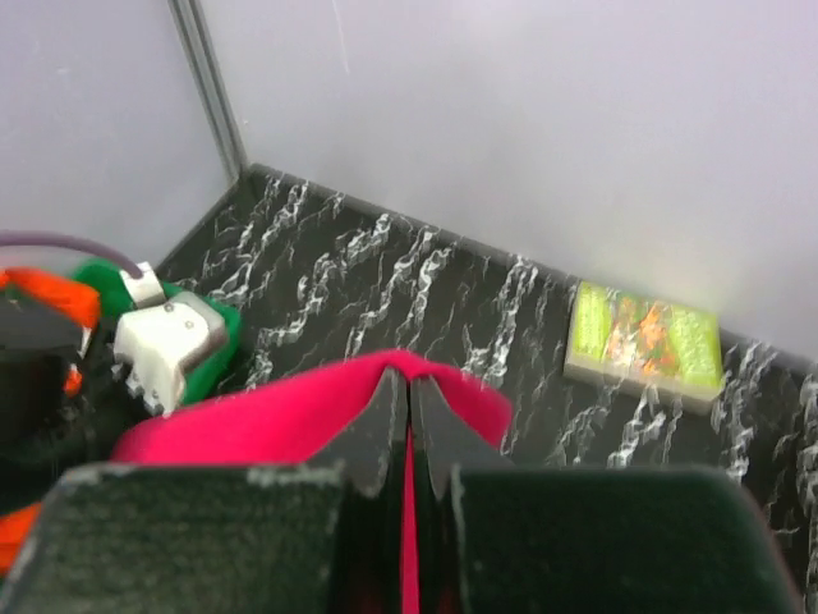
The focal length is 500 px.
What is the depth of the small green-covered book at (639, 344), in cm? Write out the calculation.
Actual size ~ 20.5 cm
Edge pixels: (571, 325), (721, 368)
Size in the image = sqrt((721 - 571)**2 + (368 - 325)**2) = 156 px
Distance = focal length * actual size / size in the image = 500 * 20.5 / 156 = 65.7 cm
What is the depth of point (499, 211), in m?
0.739
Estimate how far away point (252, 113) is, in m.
0.790
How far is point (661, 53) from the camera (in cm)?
48.5
